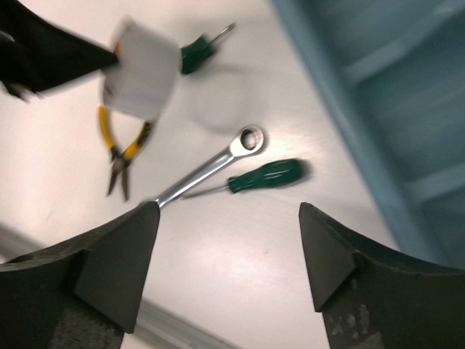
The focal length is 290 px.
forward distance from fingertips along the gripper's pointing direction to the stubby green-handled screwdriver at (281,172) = 12.5 centimetres.
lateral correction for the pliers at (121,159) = Left.
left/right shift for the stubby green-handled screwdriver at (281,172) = 5.3 centimetres right.
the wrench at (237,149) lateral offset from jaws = 0.3 centimetres right.
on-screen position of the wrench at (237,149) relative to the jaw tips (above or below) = Above.
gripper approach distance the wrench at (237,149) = 17.6 centimetres.
